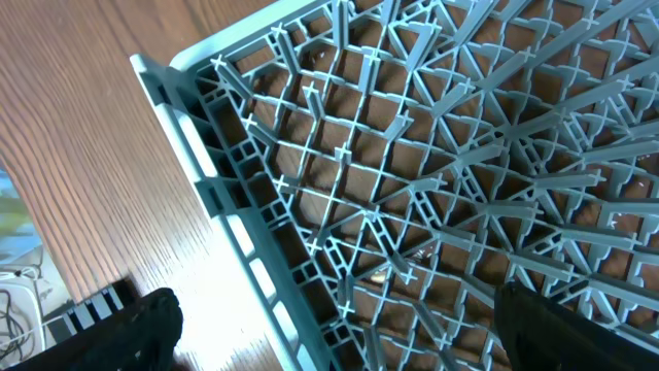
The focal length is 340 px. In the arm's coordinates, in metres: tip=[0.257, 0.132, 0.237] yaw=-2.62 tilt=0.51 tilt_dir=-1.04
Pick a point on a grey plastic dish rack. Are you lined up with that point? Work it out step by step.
Grey plastic dish rack: pixel (543, 150)
Where the gripper would land: (331, 235)
Error right in the picture ≈ 0.203 m
Error up in the picture ≈ 0.083 m
Picture right, in the arm's axes = (cos(yaw), sin(yaw)) = (cos(-2.62), sin(-2.62)) = (-0.867, -0.498)
Picture up, in the arm's axes = (-sin(yaw), cos(yaw)) = (0.498, -0.867)
Move = error right × picture right + error up × picture up = 0.203 × (-0.867, -0.498) + 0.083 × (0.498, -0.867) = (-0.135, -0.173) m
Goal = tip + move = (0.257, 0.132) + (-0.135, -0.173) = (0.122, -0.041) m
Length of the move = √((-0.135)² + (-0.173)²) = 0.219 m
Lined up (within 0.02 m)? 0.219 ≥ 0.02, so no
